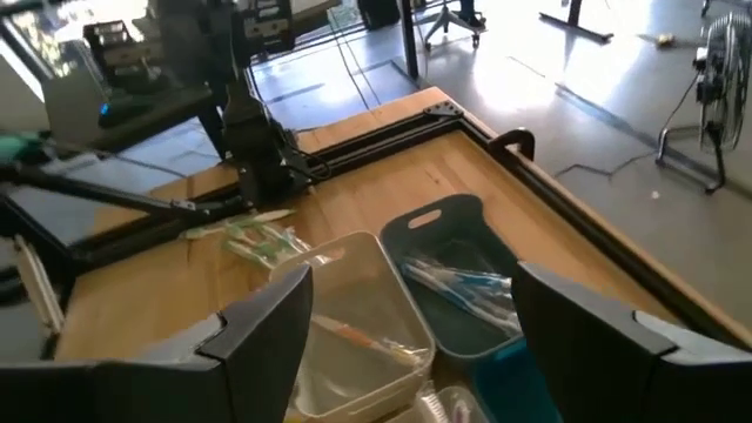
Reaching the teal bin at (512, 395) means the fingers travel 4.6 inches to the right, 9.6 inches down and 7.4 inches forward.
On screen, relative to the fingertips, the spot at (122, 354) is lower.
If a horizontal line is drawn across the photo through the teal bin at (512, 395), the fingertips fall above it.
